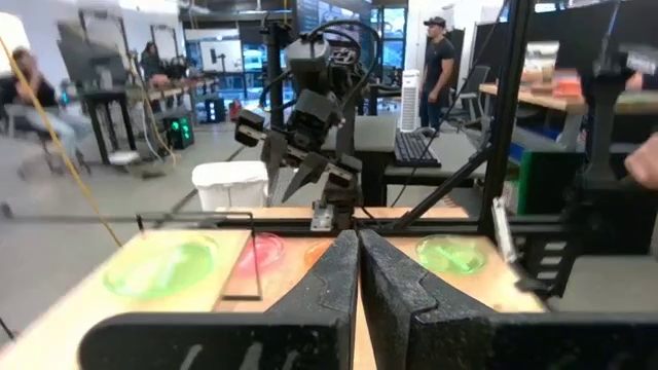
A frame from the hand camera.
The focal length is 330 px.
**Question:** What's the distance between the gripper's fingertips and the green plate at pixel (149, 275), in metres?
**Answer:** 0.449 metres

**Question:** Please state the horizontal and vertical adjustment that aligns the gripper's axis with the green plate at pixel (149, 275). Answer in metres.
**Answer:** left: 0.264 metres, down: 0.215 metres

